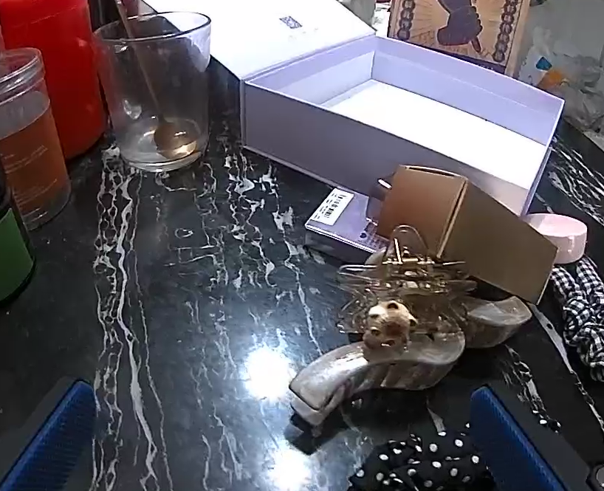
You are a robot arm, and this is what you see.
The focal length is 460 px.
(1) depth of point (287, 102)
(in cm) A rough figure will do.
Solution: Close to 31 cm.
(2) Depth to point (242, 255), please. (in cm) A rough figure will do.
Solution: I'd estimate 27 cm.
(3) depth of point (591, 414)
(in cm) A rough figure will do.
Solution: The depth is 20 cm.
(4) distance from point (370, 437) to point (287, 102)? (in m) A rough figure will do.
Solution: Close to 0.23 m.
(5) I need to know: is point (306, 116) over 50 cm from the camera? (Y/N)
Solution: N
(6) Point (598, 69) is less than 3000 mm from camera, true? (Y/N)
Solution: Y
